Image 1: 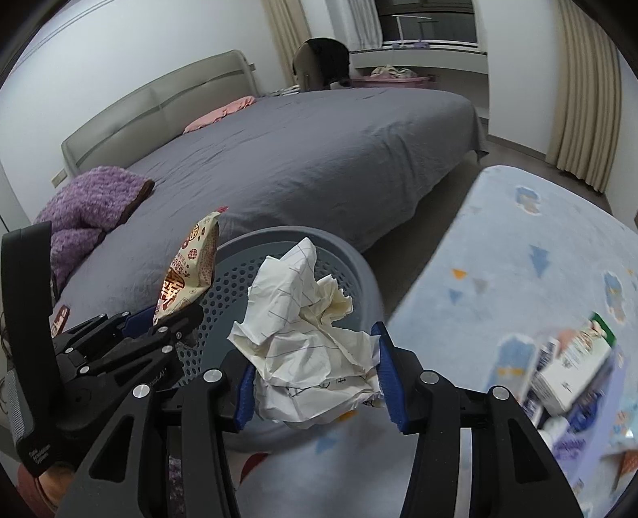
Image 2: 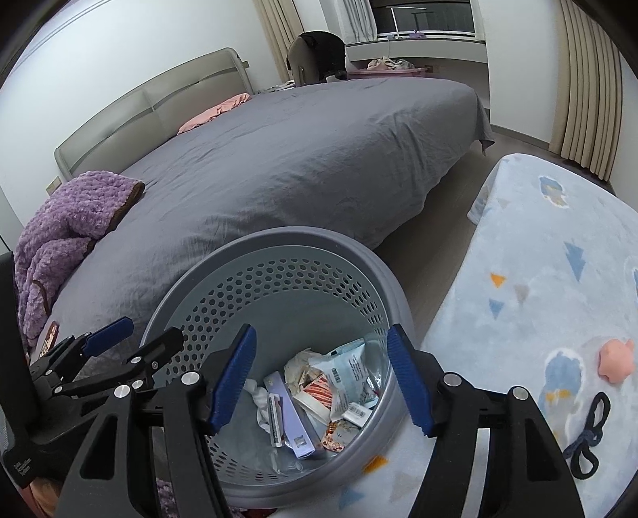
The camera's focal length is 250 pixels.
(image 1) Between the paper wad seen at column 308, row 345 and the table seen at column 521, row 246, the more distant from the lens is the table.
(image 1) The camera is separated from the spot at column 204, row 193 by 45 cm.
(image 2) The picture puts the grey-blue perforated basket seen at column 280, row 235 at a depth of 27 cm.
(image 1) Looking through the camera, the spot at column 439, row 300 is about 21 cm away.
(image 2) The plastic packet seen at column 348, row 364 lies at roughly 29 cm from the camera.
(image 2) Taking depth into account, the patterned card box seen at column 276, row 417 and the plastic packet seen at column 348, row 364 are 14 cm apart.
